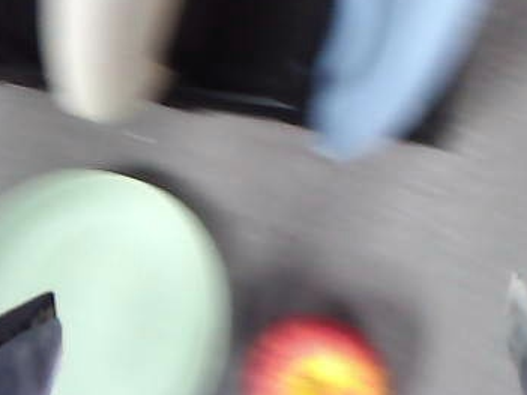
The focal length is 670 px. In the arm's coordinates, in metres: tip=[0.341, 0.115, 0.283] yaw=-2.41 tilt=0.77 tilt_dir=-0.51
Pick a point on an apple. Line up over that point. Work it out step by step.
Apple: at (316, 377)
Where the gripper would land: (426, 385)
Offset right in the image ~ -0.047 m
Offset up in the image ~ 0.001 m
Image right, in the arm's axes = (cos(yaw), sin(yaw)) = (cos(-2.41), sin(-2.41)) = (-0.744, -0.668)
Image up, in the arm's axes = (-sin(yaw), cos(yaw)) = (0.668, -0.744)
Move = offset right * image right + offset up * image up = -0.047 * (-0.744, -0.668) + 0.001 * (0.668, -0.744) = (0.036, 0.031) m
Target = tip + move = (0.341, 0.115) + (0.036, 0.031) = (0.377, 0.146) m
Length of the move = sqrt(0.036**2 + 0.031**2) = 0.048 m
Lined up before moving (within 0.02 m)? 0.048 >= 0.02, so no
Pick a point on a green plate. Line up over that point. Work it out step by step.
Green plate: at (129, 262)
Where the gripper would land: (426, 385)
Offset right in the image ~ -0.185 m
Offset up in the image ~ 0.077 m
Image right, in the arm's axes = (cos(yaw), sin(yaw)) = (cos(-2.41), sin(-2.41)) = (-0.744, -0.668)
Image up, in the arm's axes = (-sin(yaw), cos(yaw)) = (0.668, -0.744)
Move = offset right * image right + offset up * image up = -0.185 * (-0.744, -0.668) + 0.077 * (0.668, -0.744) = (0.189, 0.066) m
Target = tip + move = (0.341, 0.115) + (0.189, 0.066) = (0.530, 0.181) m
Length of the move = sqrt(0.189**2 + 0.066**2) = 0.200 m
Lined up before moving (within 0.02 m)? 0.200 >= 0.02, so no
